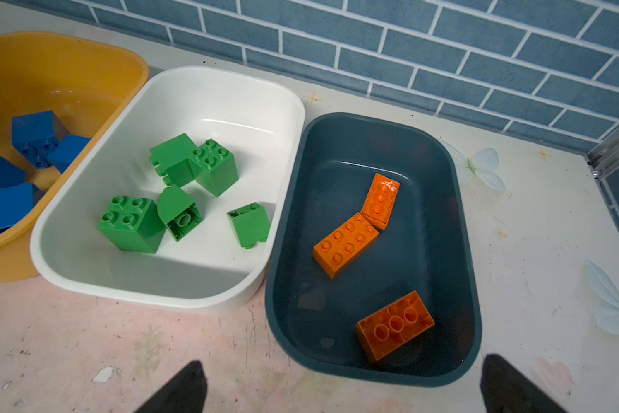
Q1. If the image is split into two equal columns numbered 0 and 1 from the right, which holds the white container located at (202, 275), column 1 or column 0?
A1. Column 1.

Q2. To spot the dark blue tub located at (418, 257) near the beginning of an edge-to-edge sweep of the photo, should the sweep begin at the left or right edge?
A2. Right.

